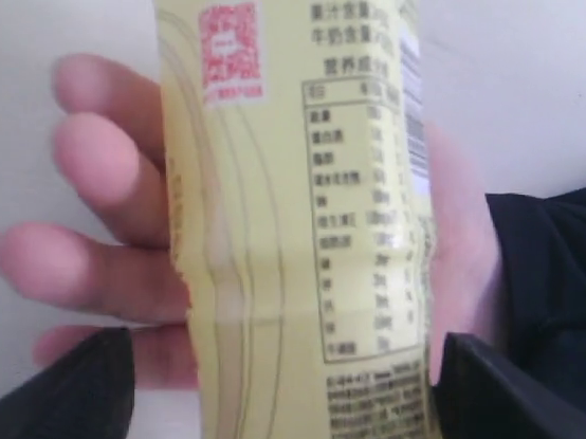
| alignment offset from the tool axis to the yellow bottle at <300, 266> | right: 0.1 cm, up: 3.4 cm |
